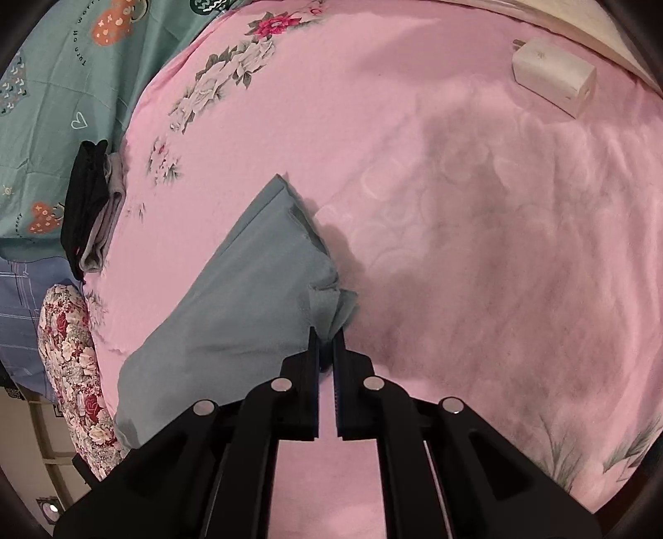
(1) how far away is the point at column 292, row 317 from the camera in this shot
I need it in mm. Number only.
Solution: 142
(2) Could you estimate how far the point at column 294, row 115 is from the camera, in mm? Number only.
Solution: 176
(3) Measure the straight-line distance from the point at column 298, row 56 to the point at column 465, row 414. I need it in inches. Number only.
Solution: 11.9
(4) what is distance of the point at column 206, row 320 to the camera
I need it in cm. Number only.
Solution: 18.8
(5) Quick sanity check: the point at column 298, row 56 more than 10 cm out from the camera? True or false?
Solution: true
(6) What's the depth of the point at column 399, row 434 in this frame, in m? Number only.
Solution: 0.053
